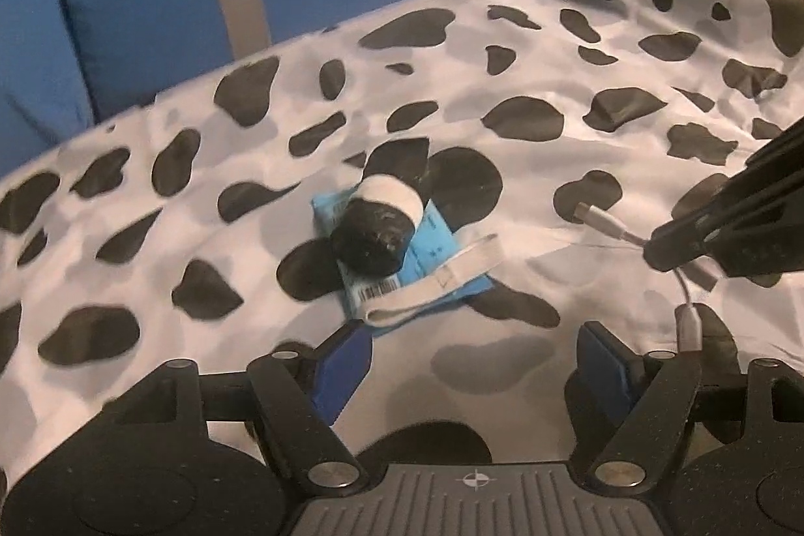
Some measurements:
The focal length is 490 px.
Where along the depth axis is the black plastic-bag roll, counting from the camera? Roughly 25.7 cm.
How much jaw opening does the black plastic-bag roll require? It's about 4.0 cm across.
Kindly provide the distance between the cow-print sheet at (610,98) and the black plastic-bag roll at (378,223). That's roughly 26.0 cm.
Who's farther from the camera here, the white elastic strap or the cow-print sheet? I think the cow-print sheet.
